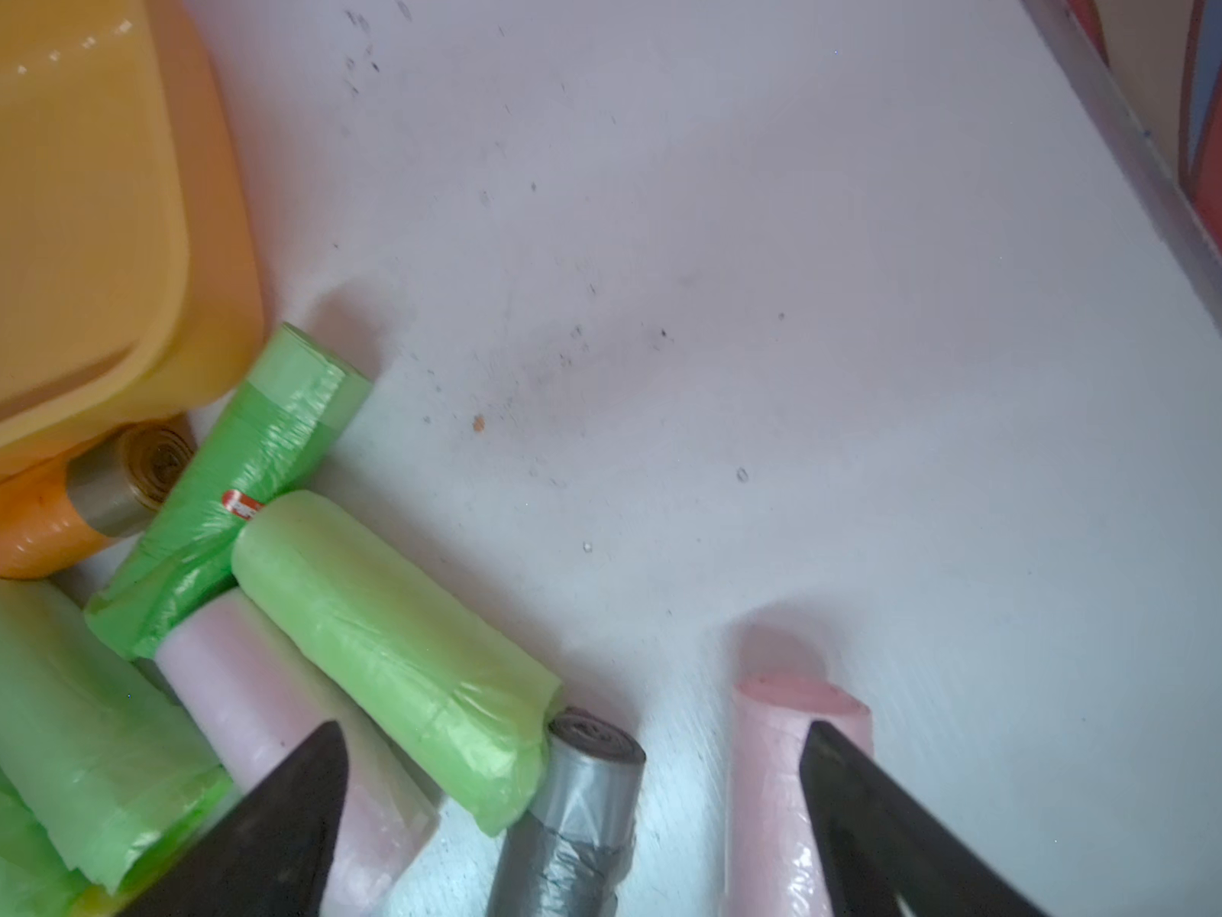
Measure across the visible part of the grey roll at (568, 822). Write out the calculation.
True size ≈ 4.3 cm
Endpoints: (528, 811), (632, 840)
Size in the image = √((632 − 528)² + (840 − 811)²) = 108 px
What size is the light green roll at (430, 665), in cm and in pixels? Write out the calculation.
True size ≈ 15.2 cm
Endpoints: (268, 506), (542, 776)
Size in the image = √((542 − 268)² + (776 − 506)²) = 385 px
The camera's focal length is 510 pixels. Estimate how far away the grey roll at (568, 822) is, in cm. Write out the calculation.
Depth = focal length × true size ÷ size in the image = 510 × 4.3 ÷ 108 = 20.3 cm
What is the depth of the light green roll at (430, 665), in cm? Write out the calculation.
Depth = focal length × true size ÷ size in the image = 510 × 15.2 ÷ 385 = 20.1 cm
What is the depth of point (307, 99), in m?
0.283
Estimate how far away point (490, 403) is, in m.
0.255
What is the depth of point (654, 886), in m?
0.226
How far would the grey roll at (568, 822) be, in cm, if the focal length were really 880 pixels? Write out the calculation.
Depth = focal length × true size ÷ size in the image = 880 × 4.3 ÷ 108 = 35.0 cm
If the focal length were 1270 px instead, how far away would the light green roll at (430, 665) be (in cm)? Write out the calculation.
Depth = focal length × true size ÷ size in the image = 1270 × 15.2 ÷ 385 = 50.1 cm
